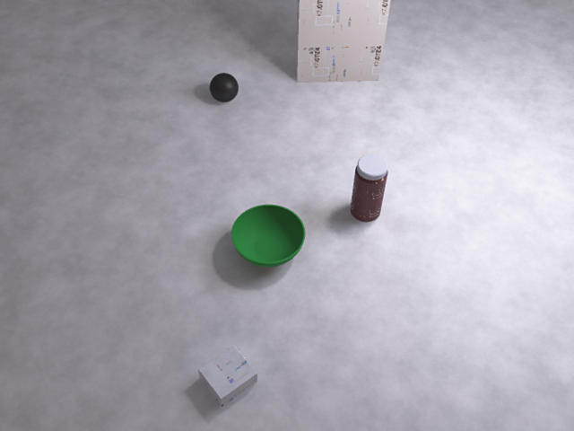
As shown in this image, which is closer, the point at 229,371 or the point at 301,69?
the point at 229,371

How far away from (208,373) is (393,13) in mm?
1124

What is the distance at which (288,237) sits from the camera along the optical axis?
1306 mm

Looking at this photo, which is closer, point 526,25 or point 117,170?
point 117,170

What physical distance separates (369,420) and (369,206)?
409mm

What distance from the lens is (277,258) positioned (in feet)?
4.21

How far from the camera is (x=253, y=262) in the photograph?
4.025 feet

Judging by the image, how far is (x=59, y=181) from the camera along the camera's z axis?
1.40m

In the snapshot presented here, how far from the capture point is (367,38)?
151.6 cm

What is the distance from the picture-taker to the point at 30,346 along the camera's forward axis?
116.6cm

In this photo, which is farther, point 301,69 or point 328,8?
point 301,69

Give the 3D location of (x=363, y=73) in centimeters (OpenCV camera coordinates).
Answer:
(18.2, -33.7, 159.4)

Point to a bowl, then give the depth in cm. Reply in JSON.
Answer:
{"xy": [268, 235], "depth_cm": 131.5}

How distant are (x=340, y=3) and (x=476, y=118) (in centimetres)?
40.7

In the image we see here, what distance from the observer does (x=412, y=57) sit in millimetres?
1671

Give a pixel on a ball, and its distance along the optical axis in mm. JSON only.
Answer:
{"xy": [223, 87], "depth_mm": 1510}

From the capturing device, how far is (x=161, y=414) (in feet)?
3.58

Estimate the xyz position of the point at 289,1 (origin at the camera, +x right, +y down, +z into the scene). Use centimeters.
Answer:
(0.6, -57.8, 181.6)

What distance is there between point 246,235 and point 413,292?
33.5 cm
